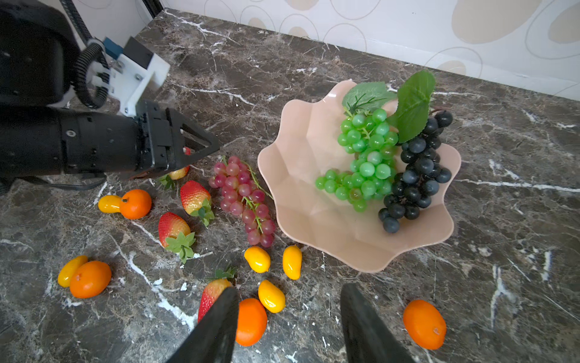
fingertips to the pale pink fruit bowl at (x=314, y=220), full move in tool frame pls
3.6 centimetres right, 8.4 centimetres down, 16.3 centimetres forward
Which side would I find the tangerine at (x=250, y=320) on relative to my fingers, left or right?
left
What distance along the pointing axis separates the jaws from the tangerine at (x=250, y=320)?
7.9 centimetres
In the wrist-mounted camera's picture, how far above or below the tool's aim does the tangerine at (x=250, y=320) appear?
15.2 centimetres down
